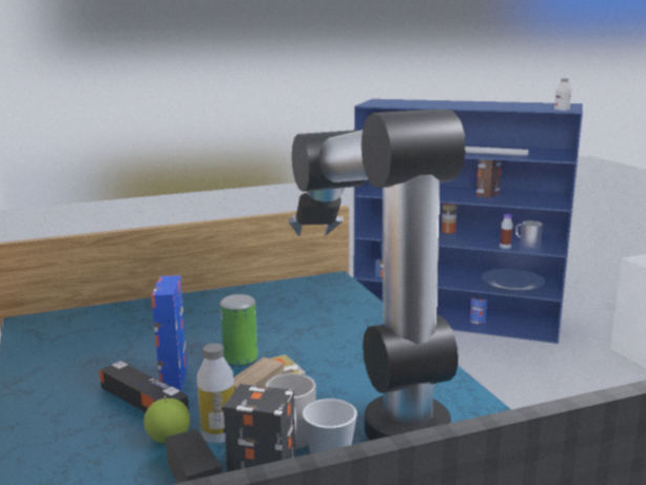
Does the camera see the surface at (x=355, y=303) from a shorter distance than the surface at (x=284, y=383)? No
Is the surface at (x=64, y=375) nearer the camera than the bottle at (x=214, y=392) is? No
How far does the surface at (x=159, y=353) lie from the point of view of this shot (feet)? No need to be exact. That's 4 ft.
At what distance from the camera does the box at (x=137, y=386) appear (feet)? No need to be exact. About 4 ft.
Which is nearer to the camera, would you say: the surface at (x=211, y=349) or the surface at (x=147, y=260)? Going with the surface at (x=211, y=349).
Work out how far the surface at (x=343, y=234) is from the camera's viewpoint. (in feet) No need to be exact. It's about 6 ft away.
